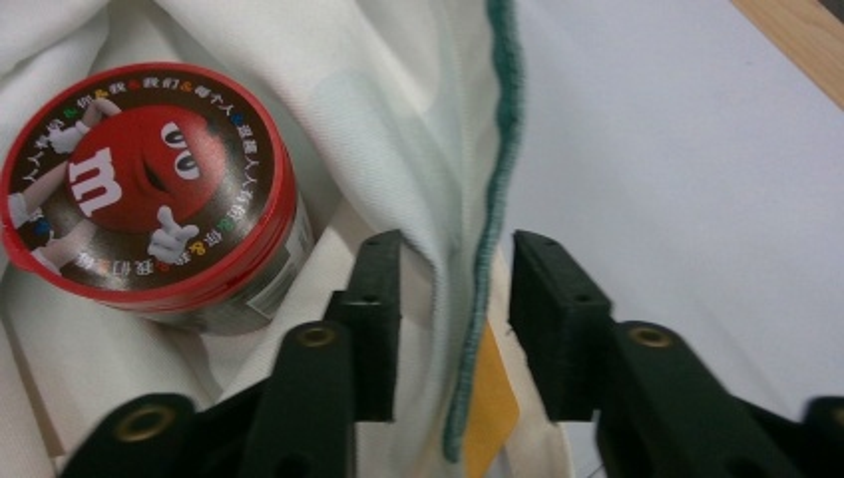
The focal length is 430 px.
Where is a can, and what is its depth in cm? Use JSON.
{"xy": [154, 216], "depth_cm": 9.8}
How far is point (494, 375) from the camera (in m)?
0.16
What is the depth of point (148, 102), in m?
0.11
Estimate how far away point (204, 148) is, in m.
0.10
